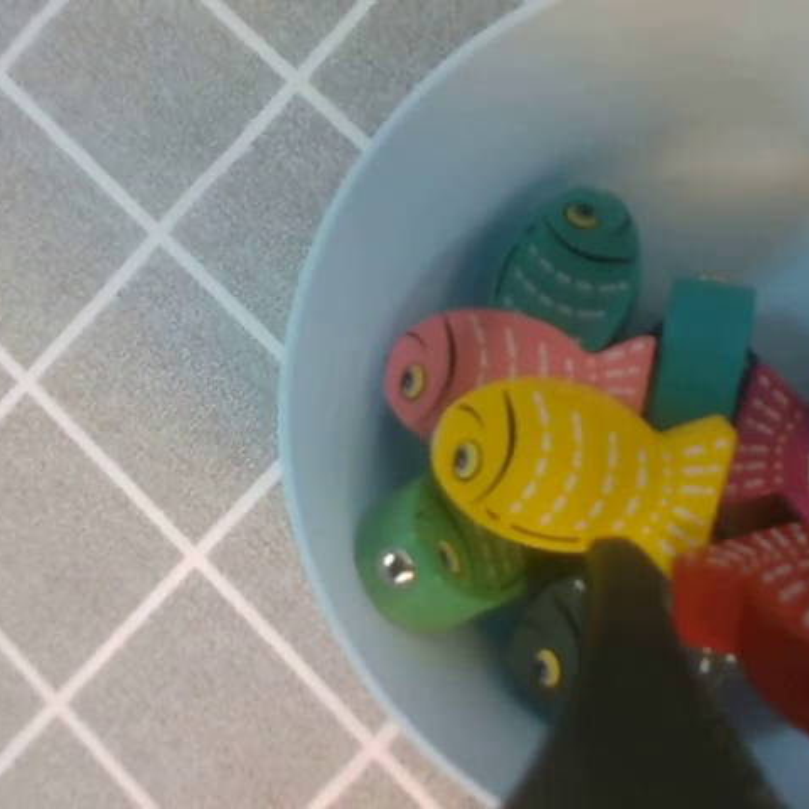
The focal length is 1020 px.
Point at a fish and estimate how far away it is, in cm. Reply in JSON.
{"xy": [464, 349], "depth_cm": 15.3}
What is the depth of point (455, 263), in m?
0.167
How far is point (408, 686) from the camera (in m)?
0.138
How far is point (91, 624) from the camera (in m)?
0.192
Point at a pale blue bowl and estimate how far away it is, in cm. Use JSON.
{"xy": [740, 118], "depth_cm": 16.2}
